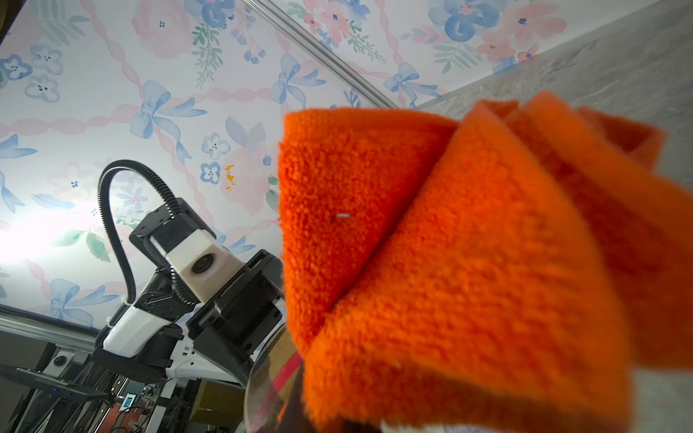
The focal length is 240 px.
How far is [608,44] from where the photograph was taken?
34.6 centimetres

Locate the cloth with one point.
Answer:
(468, 243)

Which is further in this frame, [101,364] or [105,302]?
[105,302]

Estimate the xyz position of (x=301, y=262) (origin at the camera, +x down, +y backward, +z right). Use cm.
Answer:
(1.2, -6.7, -0.8)

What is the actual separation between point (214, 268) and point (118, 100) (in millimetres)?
703

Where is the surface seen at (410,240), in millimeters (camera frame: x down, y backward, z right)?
(6, -63, 20)

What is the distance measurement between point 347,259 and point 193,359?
1.799 ft

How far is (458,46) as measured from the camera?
532 mm

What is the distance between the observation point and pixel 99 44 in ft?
1.981

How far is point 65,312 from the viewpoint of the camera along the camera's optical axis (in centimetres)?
66.8

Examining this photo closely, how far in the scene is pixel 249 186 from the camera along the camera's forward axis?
761mm

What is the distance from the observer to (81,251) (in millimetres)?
652

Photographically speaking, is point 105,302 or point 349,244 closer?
point 349,244

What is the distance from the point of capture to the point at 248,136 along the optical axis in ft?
2.446

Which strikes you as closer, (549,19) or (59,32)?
(549,19)

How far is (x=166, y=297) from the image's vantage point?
31.1 centimetres

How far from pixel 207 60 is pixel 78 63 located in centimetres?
29.2

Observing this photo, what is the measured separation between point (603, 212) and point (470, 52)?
0.636 metres
